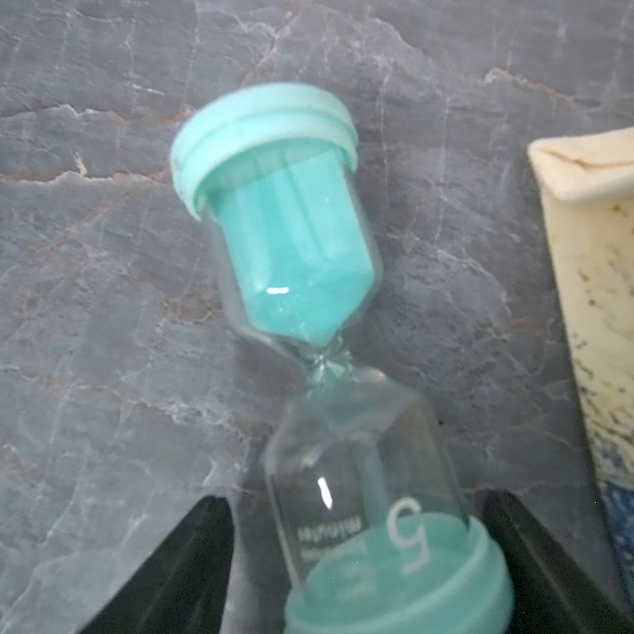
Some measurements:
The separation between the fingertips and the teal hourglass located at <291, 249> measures 0.060 meters.
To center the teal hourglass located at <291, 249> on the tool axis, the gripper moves 0.015 meters left and 0.055 meters up.
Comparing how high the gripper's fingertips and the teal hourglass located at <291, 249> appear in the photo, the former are lower.
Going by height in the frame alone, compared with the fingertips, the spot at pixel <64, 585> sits lower.
